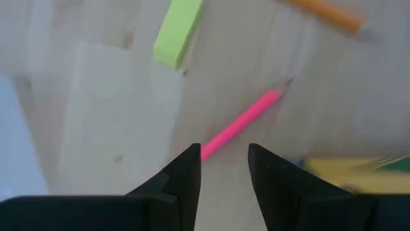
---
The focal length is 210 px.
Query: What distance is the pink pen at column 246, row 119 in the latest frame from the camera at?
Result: Looks like 13.9cm.
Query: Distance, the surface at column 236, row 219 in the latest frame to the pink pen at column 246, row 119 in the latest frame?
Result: It's about 7.3cm.
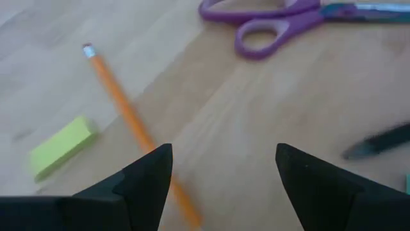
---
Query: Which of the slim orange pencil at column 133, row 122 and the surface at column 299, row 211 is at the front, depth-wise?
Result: Should be the surface at column 299, row 211.
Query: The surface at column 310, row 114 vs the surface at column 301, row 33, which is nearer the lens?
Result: The surface at column 310, row 114 is in front.
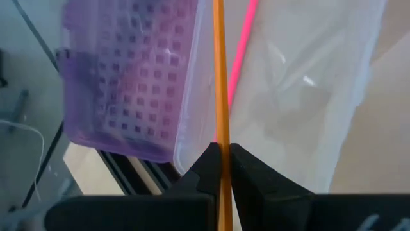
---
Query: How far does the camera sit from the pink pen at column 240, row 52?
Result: The pink pen at column 240, row 52 sits about 19.1cm away.
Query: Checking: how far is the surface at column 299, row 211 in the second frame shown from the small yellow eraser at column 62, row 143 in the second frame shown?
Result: About 15.4cm, straight-line.
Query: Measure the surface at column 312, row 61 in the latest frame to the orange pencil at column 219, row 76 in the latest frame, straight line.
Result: Roughly 10.1cm.
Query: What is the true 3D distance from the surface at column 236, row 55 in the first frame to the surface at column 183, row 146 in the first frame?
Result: About 7.4cm.
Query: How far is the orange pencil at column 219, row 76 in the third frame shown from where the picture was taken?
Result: The depth is 11.4cm.
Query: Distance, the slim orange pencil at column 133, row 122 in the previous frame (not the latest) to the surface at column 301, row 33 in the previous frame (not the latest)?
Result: I'd say 15.2cm.
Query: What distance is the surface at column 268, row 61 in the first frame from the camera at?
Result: I'd estimate 13.5cm.
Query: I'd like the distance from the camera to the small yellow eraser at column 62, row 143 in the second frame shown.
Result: Approximately 14.5cm.
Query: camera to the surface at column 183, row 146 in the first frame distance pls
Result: The surface at column 183, row 146 in the first frame sits about 15.1cm away.
